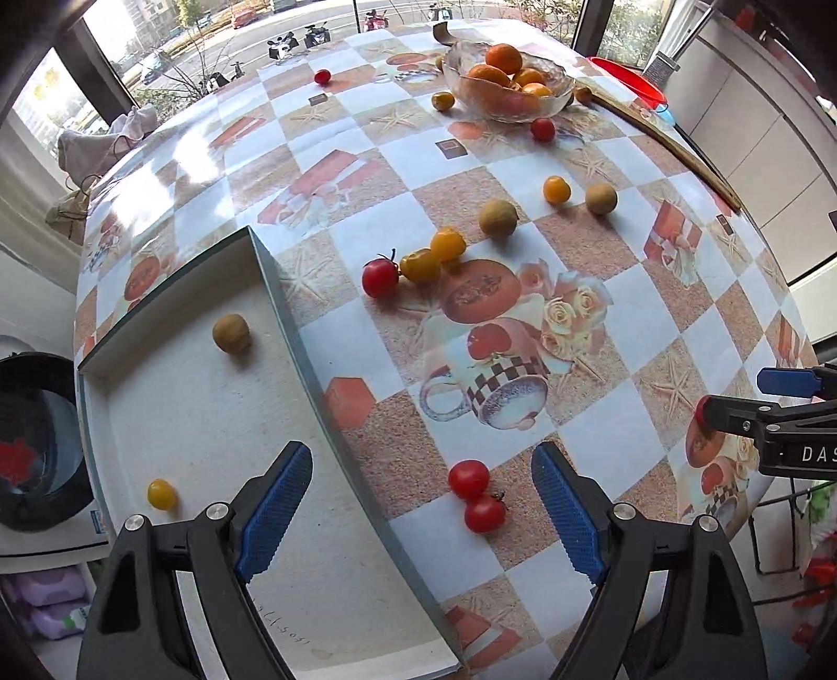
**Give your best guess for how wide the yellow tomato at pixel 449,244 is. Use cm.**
2.0 centimeters

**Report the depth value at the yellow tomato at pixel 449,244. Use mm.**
188 millimeters

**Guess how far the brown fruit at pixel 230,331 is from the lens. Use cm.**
17.0 centimeters

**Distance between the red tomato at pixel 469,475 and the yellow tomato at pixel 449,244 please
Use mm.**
133 millimeters

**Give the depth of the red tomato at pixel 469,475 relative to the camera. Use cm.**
15.5 centimeters

